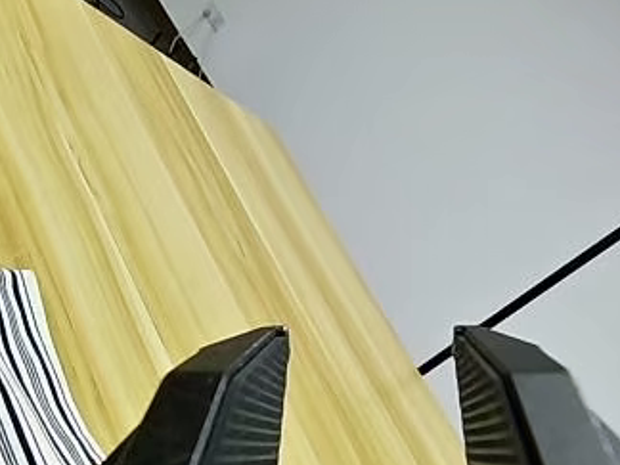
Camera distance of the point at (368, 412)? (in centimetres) 62.6
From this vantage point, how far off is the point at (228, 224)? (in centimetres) 67.1
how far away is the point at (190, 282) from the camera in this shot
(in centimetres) 52.9
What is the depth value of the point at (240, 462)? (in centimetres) 7.1
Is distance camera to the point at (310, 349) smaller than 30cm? no
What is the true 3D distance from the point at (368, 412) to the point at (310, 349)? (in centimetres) 9.7
